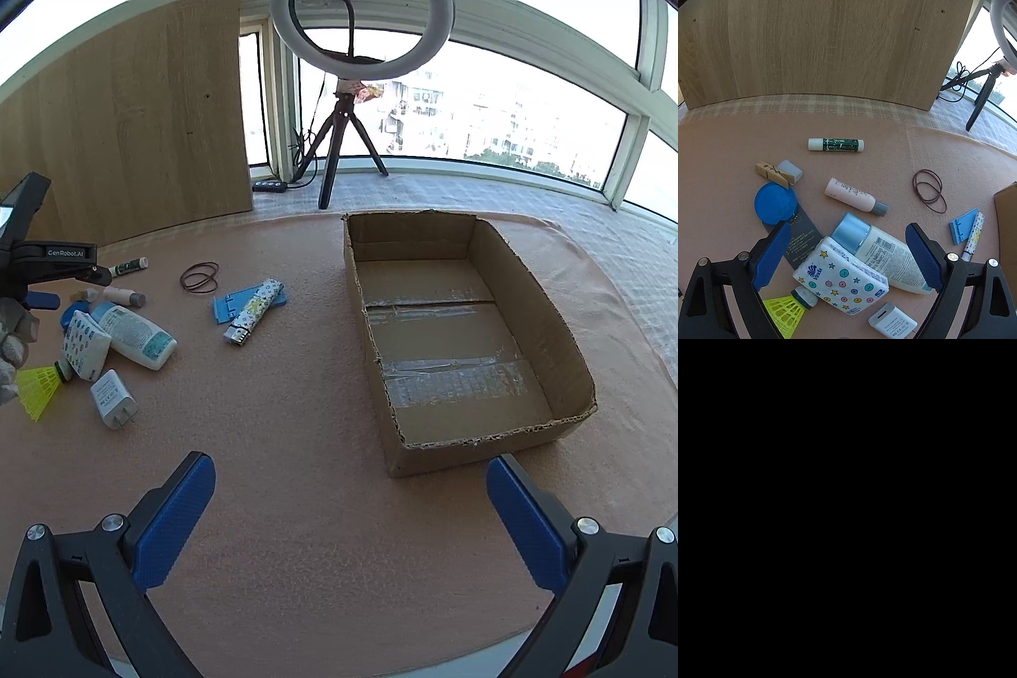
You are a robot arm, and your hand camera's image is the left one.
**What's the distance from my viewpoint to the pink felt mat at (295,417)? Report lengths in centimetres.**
25.0 cm.

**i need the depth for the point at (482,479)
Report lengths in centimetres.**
21.1 cm.

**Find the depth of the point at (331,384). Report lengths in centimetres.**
27.0 cm.

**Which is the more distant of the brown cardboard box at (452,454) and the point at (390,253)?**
The point at (390,253).

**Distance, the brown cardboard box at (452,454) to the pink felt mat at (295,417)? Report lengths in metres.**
0.125 m.

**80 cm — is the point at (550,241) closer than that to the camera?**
Yes.

